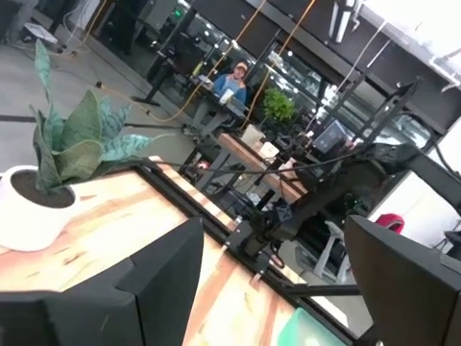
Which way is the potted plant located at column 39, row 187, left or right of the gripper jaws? Left
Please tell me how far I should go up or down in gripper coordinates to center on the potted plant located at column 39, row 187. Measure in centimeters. Down: 10.2 cm
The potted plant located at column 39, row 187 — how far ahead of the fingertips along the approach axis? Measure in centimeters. 29.0 cm
